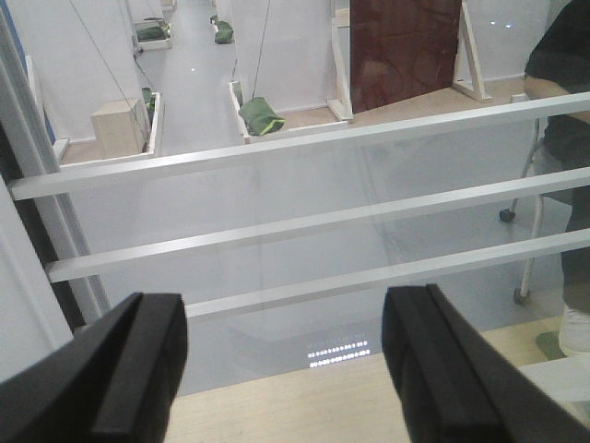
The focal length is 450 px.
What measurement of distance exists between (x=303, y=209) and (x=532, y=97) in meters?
0.192

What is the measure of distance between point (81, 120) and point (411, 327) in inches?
11.35

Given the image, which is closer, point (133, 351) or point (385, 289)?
point (133, 351)

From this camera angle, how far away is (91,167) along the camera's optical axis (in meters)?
0.305

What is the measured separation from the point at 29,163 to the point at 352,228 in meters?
0.240

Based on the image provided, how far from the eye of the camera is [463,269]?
0.403 metres

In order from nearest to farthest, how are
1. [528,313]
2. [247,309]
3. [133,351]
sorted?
1. [133,351]
2. [247,309]
3. [528,313]

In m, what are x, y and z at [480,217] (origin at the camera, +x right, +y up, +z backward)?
(0.165, -0.014, -0.385)

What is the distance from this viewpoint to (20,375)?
0.080m

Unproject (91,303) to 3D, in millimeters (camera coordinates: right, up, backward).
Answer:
(-152, -81, -360)

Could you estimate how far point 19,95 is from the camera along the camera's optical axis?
291 mm

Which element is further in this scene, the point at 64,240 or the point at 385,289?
the point at 385,289

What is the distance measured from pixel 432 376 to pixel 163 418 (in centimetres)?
5.5

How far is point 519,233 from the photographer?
0.402m

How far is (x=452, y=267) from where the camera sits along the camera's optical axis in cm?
39.8

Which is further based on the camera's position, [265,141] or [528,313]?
[528,313]

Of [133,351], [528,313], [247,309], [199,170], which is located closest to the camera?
[133,351]

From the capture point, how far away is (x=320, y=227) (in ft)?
1.182

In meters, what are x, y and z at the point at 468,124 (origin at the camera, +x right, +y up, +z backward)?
(0.137, 0.057, -0.340)

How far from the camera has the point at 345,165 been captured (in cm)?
34.0

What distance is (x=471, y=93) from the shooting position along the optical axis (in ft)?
1.228

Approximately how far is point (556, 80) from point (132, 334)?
374 mm

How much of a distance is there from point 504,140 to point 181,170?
246mm
